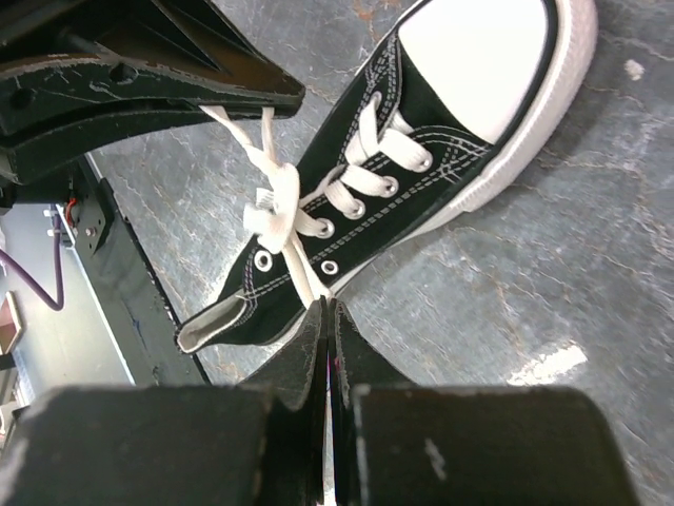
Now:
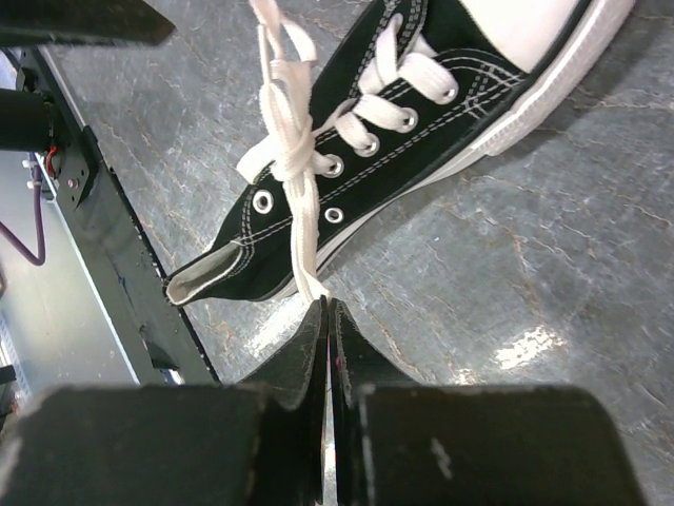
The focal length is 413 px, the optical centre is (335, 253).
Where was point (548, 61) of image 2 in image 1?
[509, 134]
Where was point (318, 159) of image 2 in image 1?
[311, 223]
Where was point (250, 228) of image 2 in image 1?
[252, 284]
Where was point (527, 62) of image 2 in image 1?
[490, 136]
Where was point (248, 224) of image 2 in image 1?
[250, 280]
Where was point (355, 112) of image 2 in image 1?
[342, 180]
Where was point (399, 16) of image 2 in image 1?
[379, 94]
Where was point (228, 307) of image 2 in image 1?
[236, 349]
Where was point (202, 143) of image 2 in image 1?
[210, 195]
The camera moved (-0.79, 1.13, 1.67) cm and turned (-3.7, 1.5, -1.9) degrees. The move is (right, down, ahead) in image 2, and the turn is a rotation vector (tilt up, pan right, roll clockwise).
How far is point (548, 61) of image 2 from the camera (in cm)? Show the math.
Same point in image 1: (509, 134)
Lens distortion: small
With the camera's turn undone = (509, 134) rotated by (3.7, -1.5, 1.9) degrees = (504, 112)
Parallax in y = 112 − 61 = 51 px
Pixels from centre = 112 − 253 = -141 px
Depth = (focal length × move down − pixels from centre × move ahead) / parallax = (413 × 1.13 − (-141) × 1.67) / 51 = (466.69 − (-235.47)) / 51 = 702.16 / 51 = 13.8 cm
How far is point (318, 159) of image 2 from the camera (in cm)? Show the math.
Same point in image 1: (311, 223)
Lens distortion: small
With the camera's turn undone = (311, 223) rotated by (3.7, -1.5, 1.9) degrees = (301, 195)
Parallax in y = 195 − 159 = 36 px
Pixels from centre = 195 − 253 = -58 px
Depth = (focal length × move down − pixels from centre × move ahead) / parallax = (413 × 1.13 − (-58) × 1.67) / 36 = (466.69 − (-96.86)) / 36 = 563.55 / 36 = 15.7 cm
